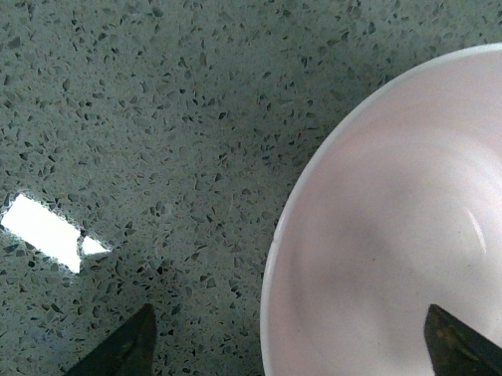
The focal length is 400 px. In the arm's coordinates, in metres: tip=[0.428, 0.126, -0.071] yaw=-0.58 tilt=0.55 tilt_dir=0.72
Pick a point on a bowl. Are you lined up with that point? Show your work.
Bowl: pixel (432, 198)
Going straight down, the gripper lands at: (262, 297)
Offset right in the image ≈ 0.057 m
Offset up in the image ≈ 0.032 m
Image right, in the arm's axes = (cos(yaw), sin(yaw)) = (cos(-0.58), sin(-0.58)) = (0.836, -0.548)
Image up, in the arm's axes = (-sin(yaw), cos(yaw)) = (0.548, 0.836)
Move = offset right × image right + offset up × image up = 0.057 × (0.836, -0.548) + 0.032 × (0.548, 0.836) = (0.065, -0.004) m
New position = tip + move = (0.428, 0.126) + (0.065, -0.004) = (0.493, 0.122) m
Distance to move = √(0.065² + (-0.004)²) = 0.065 m
Lined up (within 0.02 m)? 0.065 ≥ 0.02, so no
